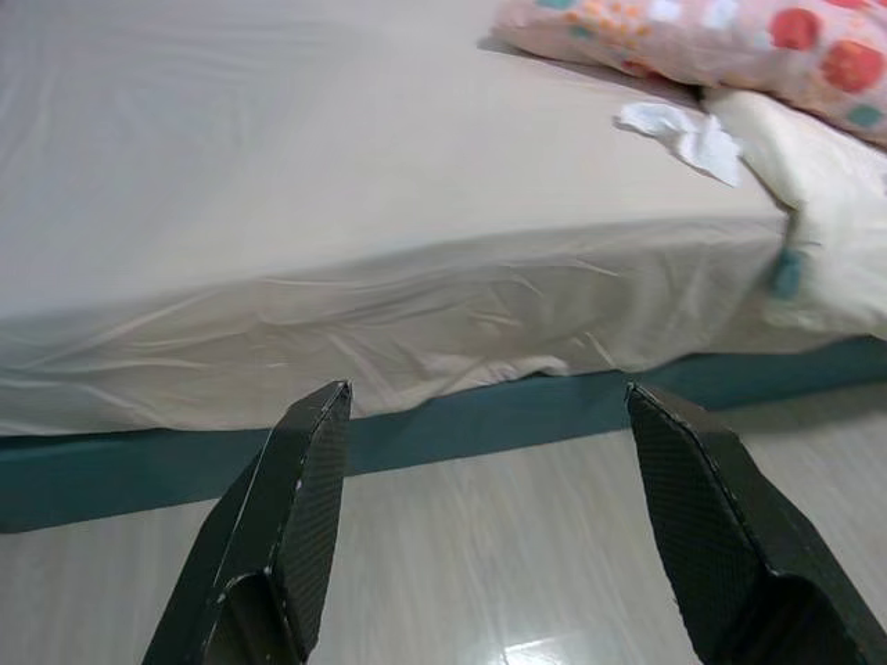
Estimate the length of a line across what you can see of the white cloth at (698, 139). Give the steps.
Real size ≈ 15.9 cm
Edges: (632, 103), (739, 162)
Size in pixels = sqrt((739 - 632)^2 + (162 - 103)^2) = 122 px
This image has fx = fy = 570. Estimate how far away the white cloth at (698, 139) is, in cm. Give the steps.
Depth = focal length * real size / size in pixels = 570 * 15.9 / 122 = 74.3 cm
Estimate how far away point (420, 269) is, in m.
0.60
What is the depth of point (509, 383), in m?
0.80
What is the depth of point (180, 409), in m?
0.66
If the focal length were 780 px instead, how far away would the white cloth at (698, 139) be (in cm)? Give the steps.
Depth = focal length * real size / size in pixels = 780 * 15.9 / 122 = 101.7 cm
